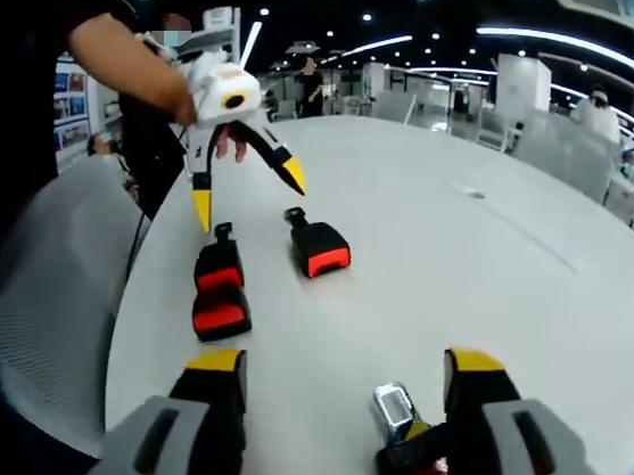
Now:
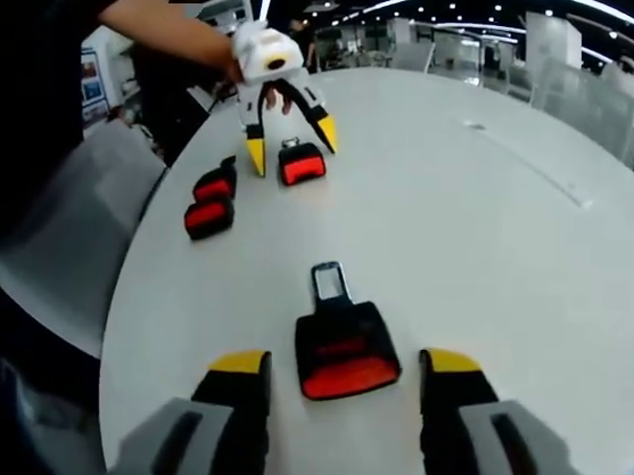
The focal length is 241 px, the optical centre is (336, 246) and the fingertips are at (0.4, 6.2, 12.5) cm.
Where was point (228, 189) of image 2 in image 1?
[238, 278]
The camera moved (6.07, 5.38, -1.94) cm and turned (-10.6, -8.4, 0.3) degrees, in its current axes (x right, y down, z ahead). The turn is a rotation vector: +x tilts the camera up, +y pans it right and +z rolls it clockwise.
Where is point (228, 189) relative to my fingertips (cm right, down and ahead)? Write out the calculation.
Same point in image 1: (238, 278)
Lens distortion: too large to triangulate
Depth by eye ≈ 25.1 cm
Right of the camera ≈ -12.4 cm
Down from the camera ≈ -6.5 cm
From the fingertips = (right, down, depth) − fingertips = (-12.4, -6.5, 25.1) − (0.4, 6.2, 12.5) = (-12.8, -12.7, 12.6) cm
Between the fingers? no
